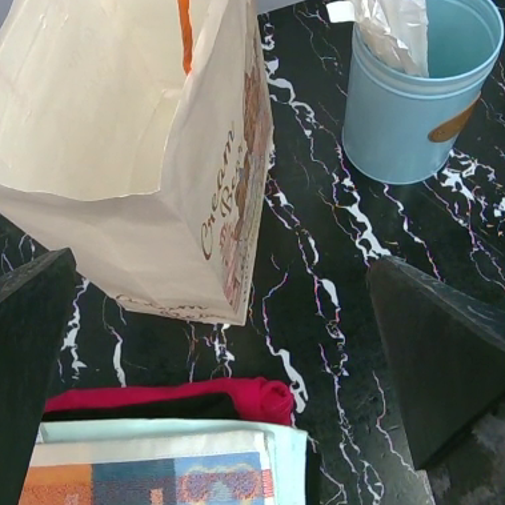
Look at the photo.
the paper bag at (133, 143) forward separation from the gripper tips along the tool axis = 266 mm.
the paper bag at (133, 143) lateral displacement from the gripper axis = Left: 86 mm.
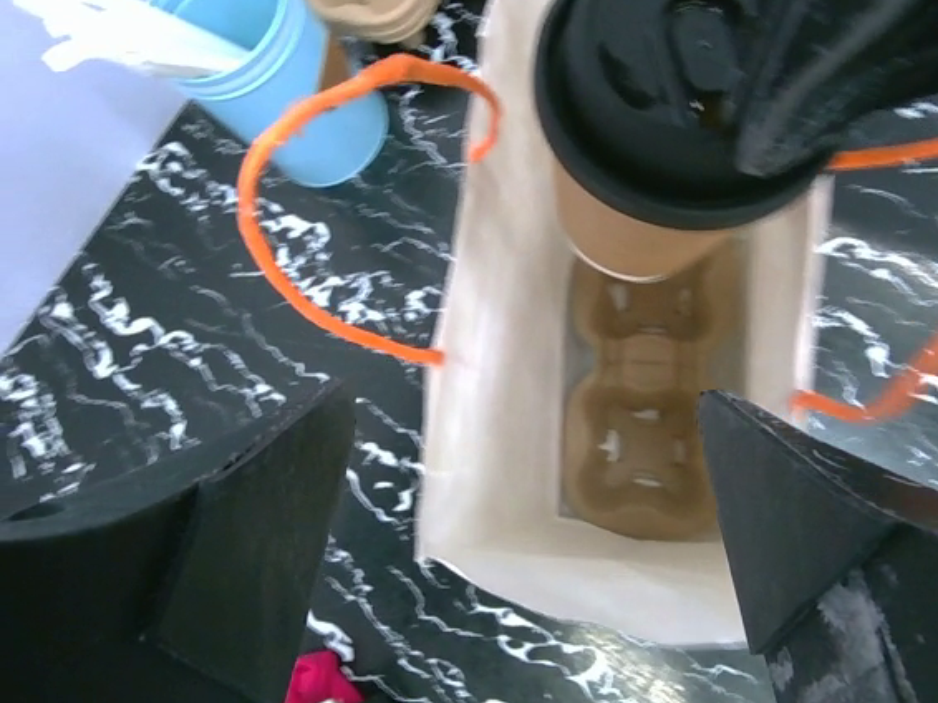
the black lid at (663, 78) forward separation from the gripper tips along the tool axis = 68 mm.
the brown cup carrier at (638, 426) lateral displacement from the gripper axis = Right: 75 mm.
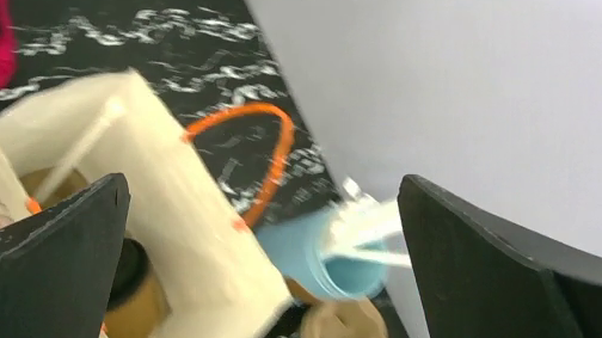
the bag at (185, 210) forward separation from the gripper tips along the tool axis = 112 mm.
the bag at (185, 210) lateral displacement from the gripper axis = Left: 66 mm.
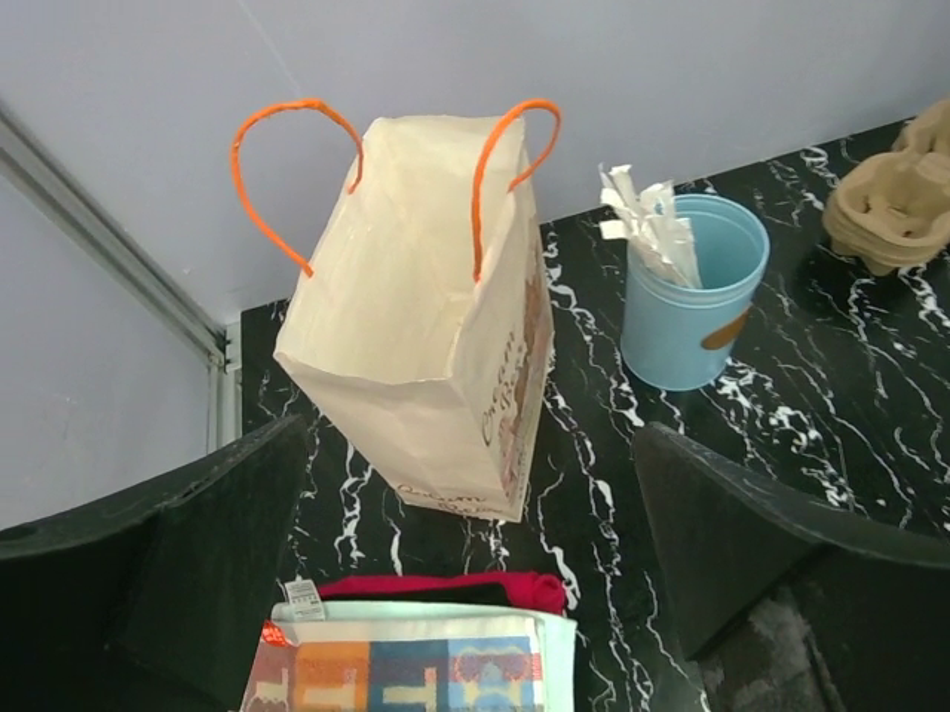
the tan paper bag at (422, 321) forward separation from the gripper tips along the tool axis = 311 mm.
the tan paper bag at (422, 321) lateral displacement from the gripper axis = Left: 53 mm.
